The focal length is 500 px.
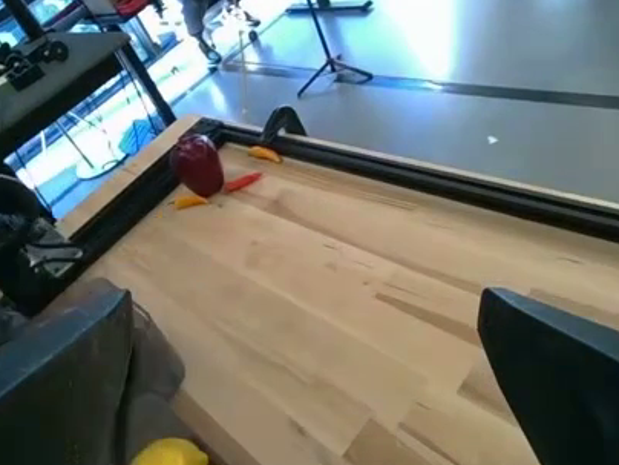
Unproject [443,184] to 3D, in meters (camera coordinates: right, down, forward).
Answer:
(0.140, -0.050, 0.537)

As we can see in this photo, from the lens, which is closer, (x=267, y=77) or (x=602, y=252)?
(x=602, y=252)

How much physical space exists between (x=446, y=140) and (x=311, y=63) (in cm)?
125.5

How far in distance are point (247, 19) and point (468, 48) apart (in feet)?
5.510

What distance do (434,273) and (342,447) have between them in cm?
17.9

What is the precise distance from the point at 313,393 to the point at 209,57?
3268mm

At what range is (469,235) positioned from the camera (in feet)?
1.622

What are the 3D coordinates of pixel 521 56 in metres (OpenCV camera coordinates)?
(0.924, -0.773, 2.242)

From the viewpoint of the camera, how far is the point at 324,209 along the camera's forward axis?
0.598 metres

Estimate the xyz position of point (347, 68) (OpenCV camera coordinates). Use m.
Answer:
(0.199, -0.891, 2.717)

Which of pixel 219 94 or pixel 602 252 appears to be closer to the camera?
pixel 602 252

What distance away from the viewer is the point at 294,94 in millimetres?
2762

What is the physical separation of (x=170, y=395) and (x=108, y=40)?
0.801 metres

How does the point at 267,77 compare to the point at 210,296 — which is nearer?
the point at 210,296

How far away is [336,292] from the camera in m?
0.502

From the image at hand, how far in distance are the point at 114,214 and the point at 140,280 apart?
164 mm

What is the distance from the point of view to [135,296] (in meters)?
0.606

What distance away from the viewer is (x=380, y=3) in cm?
321.8

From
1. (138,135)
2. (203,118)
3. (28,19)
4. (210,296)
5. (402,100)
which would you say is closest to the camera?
(210,296)

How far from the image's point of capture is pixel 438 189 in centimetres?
54.2

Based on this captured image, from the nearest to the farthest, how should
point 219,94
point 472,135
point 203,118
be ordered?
point 203,118
point 472,135
point 219,94

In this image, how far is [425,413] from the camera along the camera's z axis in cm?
38.9

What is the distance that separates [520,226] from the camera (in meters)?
0.481
